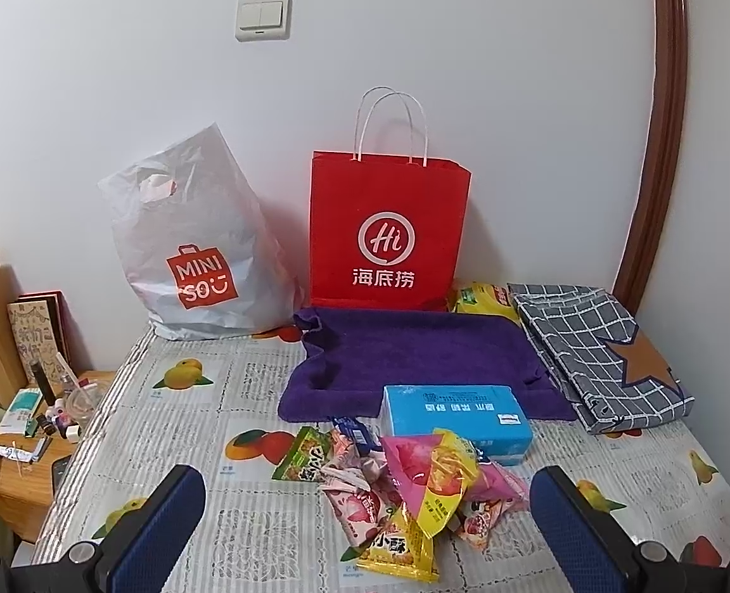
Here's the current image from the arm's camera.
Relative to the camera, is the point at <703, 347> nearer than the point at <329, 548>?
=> No
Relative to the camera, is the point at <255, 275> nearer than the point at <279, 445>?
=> No
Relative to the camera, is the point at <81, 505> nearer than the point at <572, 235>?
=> Yes
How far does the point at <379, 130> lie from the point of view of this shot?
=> 0.624 metres
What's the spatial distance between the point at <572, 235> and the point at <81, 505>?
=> 0.926 metres
